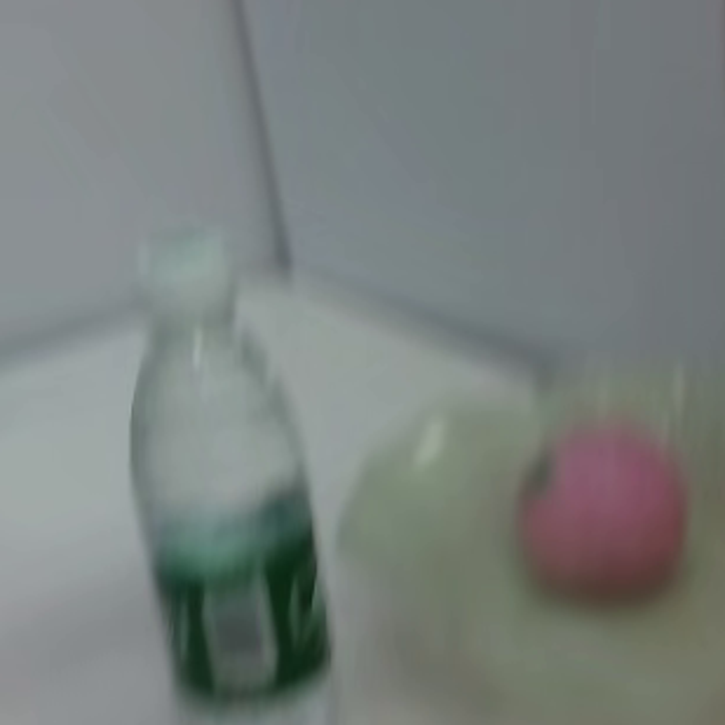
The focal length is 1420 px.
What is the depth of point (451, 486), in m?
0.593
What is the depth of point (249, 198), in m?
0.997
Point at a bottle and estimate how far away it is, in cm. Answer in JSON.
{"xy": [228, 526], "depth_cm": 46.5}
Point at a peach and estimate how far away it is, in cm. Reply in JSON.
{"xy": [601, 505], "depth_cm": 53.4}
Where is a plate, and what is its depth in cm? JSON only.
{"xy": [463, 526], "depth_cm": 58.8}
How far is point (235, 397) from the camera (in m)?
0.463
